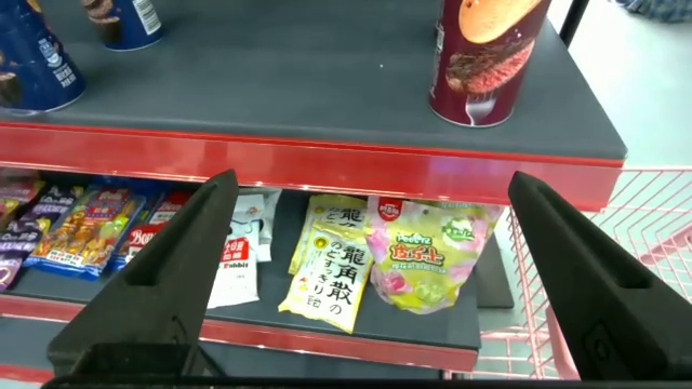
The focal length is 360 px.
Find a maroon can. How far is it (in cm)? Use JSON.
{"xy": [489, 28], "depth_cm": 21.5}
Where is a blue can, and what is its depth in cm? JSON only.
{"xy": [125, 21], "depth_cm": 35.5}
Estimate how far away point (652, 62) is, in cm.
207.4
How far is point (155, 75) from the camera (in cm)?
33.8
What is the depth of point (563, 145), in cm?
24.9
